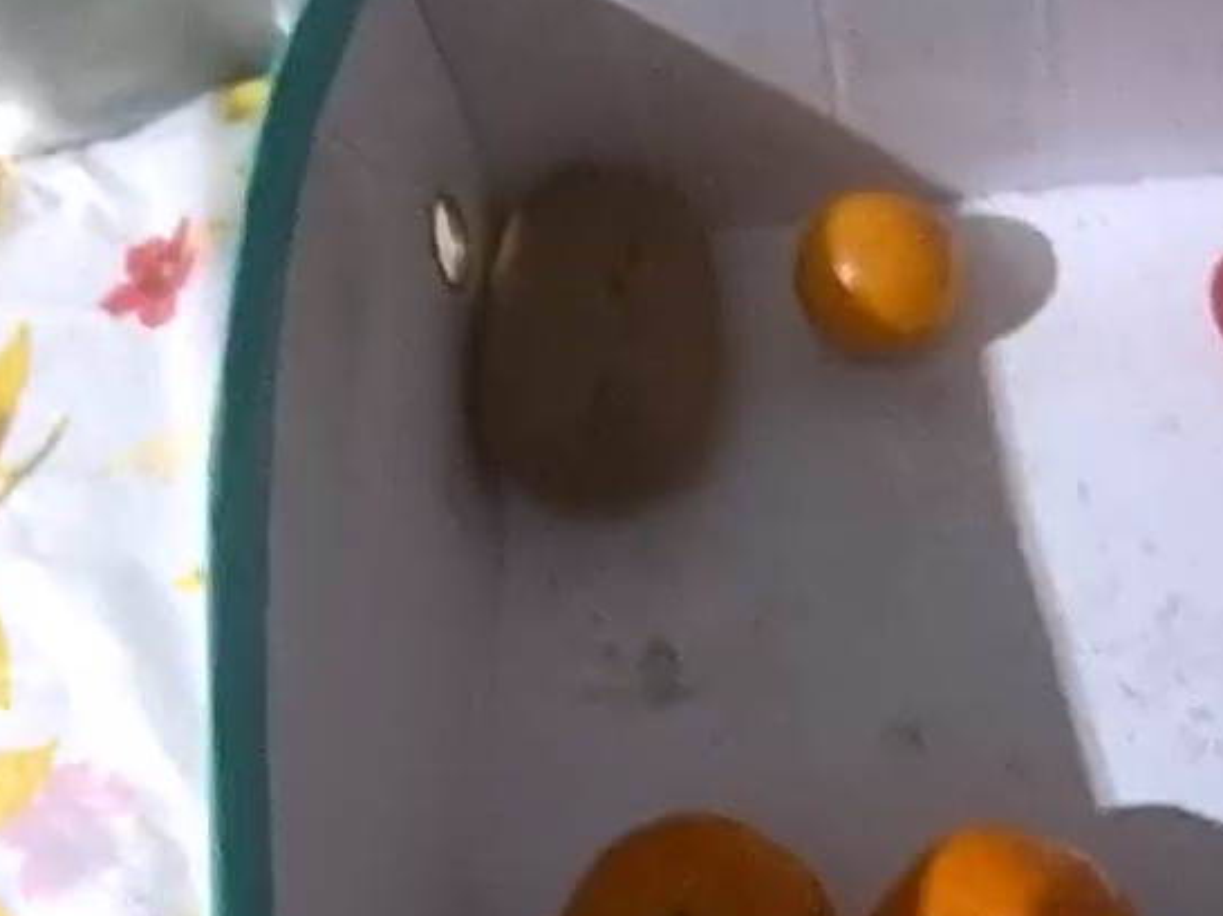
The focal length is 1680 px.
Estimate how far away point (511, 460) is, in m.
0.313
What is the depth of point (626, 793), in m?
0.298
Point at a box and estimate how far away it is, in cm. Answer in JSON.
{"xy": [1134, 590], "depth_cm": 29.7}
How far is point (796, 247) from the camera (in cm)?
35.2
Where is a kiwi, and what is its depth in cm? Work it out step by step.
Location: (599, 379)
Edges: (471, 339), (722, 339)
Apparent size = 722 - 471 = 251 px
Real size ≈ 4.7 cm
Depth = focal length × real size / apparent size = 1680 × 4.7 / 251 = 31.5 cm
